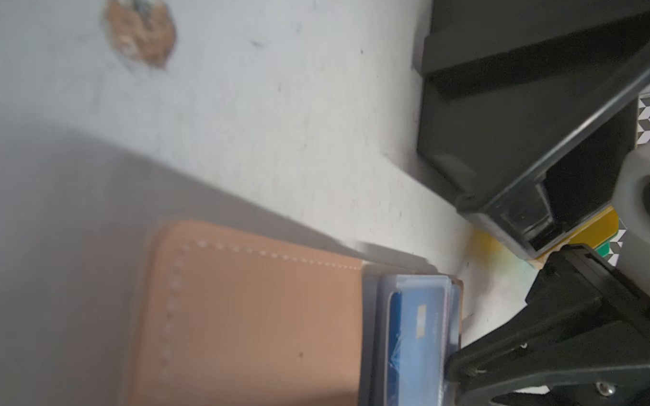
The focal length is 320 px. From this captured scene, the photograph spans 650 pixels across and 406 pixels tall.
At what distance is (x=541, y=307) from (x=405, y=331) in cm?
9.0

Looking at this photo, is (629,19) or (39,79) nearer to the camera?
(39,79)

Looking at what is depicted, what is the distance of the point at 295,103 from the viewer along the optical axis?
81 millimetres

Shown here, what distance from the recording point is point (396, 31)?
0.120m

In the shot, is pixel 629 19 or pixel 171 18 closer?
pixel 171 18

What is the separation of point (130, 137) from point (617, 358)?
17.3 cm

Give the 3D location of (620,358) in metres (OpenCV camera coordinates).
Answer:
(0.121, 0.059, 0.110)

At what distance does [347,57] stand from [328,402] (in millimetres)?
88

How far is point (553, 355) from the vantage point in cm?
12.2

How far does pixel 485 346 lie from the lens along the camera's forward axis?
13.5cm

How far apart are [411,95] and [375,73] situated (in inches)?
1.08

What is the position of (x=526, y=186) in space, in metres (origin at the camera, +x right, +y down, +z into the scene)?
(0.069, -0.006, 0.104)

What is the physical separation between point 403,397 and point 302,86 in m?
0.090

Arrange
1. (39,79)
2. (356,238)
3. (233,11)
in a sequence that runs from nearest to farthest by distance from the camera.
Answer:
1. (39,79)
2. (233,11)
3. (356,238)

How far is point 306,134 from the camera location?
83 millimetres

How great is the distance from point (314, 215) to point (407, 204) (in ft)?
0.176

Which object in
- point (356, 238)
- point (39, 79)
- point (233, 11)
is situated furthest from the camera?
point (356, 238)

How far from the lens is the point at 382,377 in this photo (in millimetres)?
90

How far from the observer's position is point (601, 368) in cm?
11.0

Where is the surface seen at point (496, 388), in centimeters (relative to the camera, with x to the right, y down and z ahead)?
(7.8, 7.8, 12.8)

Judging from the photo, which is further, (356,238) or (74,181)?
(356,238)

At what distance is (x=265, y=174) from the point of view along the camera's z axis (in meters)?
0.074

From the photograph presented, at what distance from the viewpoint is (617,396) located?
4.60 inches
